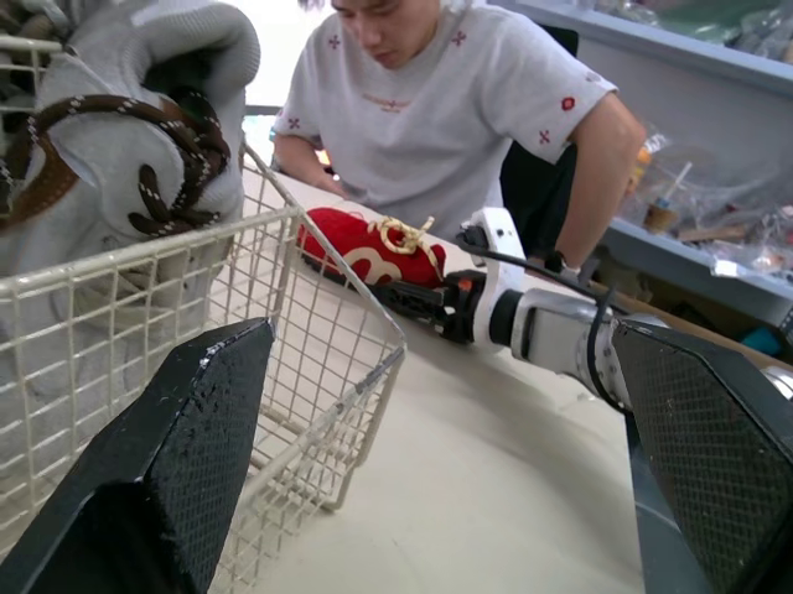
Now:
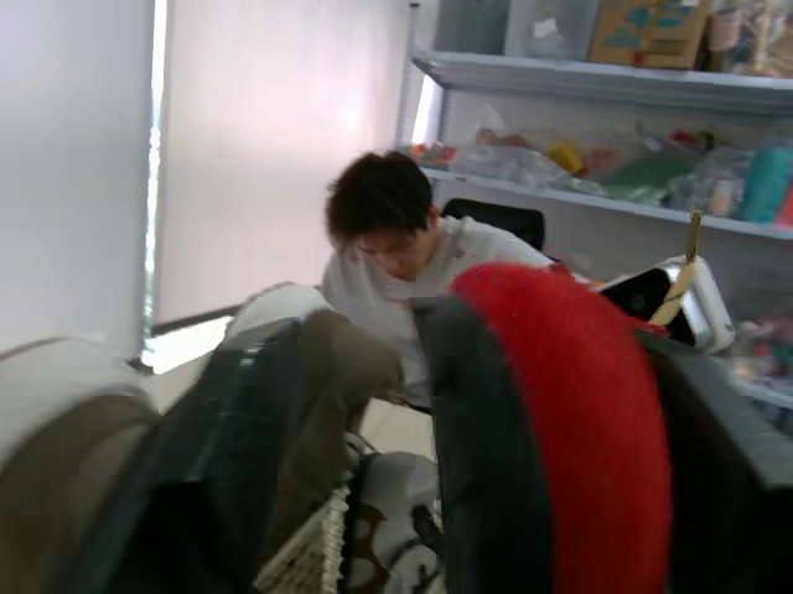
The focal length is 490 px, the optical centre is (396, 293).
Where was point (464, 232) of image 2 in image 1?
[470, 10]
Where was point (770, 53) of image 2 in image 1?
out of view
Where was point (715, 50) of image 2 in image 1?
out of view
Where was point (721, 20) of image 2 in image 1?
out of view
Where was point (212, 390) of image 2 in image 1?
on the gripper
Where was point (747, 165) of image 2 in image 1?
out of view
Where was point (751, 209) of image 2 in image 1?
out of view
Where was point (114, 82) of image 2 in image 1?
out of view
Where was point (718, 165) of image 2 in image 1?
out of view
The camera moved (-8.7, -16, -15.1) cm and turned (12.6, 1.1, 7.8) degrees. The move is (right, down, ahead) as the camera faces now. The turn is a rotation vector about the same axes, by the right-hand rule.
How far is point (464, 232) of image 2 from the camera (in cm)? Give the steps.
In image 1: (470, 10)
Lens distortion: small
Corrected for the turn = (470, 10) rotated by (-12.6, -1.1, -7.8) degrees = (425, 134)
Disparity in y = 134 - 232 = -98 px
Pixels from centre = 134 - 293 = -159 px
Depth = (focal length × move down - pixels from centre × move ahead) / disparity = (490 × (-16) - (-159) × (-15.1)) / (-98) = (-7840 - 2400.9) / (-98) = -10240.9 / (-98) = 104.5 cm
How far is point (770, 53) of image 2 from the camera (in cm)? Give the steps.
In image 1: out of view, so can't triangulate
Estimated depth ≈ 132.2 cm
